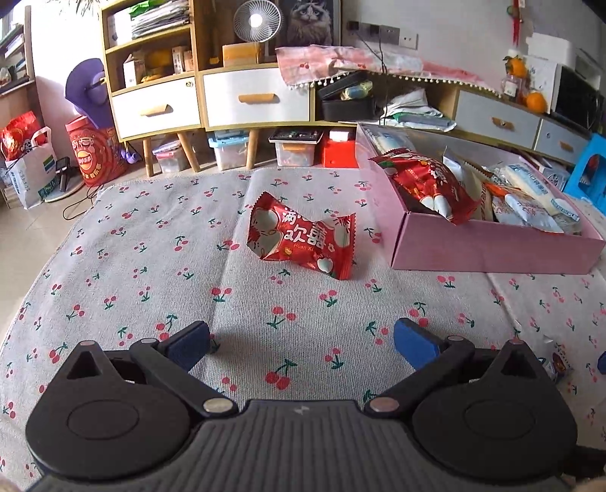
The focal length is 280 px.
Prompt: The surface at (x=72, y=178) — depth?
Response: Somewhere near 105.7 centimeters.

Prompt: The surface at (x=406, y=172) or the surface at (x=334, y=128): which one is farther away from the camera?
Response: That would be the surface at (x=334, y=128).

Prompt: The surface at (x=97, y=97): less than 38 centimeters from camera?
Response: Nope.

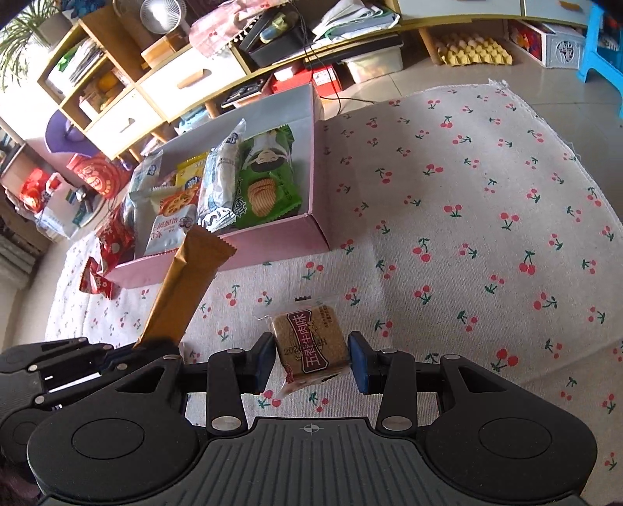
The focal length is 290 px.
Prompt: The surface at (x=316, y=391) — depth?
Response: Somewhere near 17.1 centimeters.

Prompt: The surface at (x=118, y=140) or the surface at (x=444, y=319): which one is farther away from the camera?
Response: That would be the surface at (x=118, y=140).

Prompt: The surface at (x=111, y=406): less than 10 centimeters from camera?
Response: Yep.

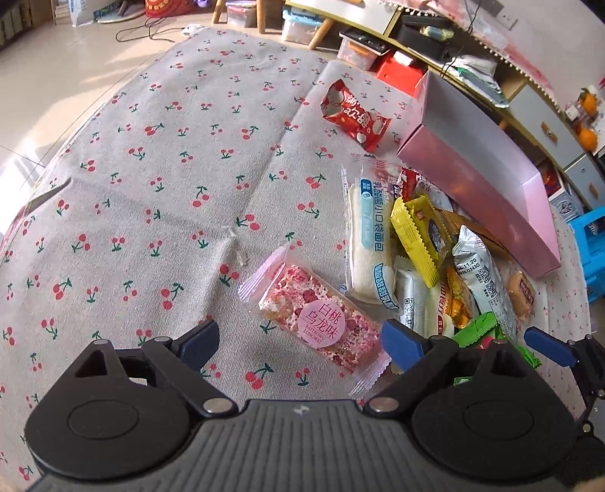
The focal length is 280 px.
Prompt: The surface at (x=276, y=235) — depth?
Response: Somewhere near 19.9 centimeters.

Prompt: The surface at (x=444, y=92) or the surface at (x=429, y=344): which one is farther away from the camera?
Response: That would be the surface at (x=444, y=92).

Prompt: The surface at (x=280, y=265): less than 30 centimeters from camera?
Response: Yep.

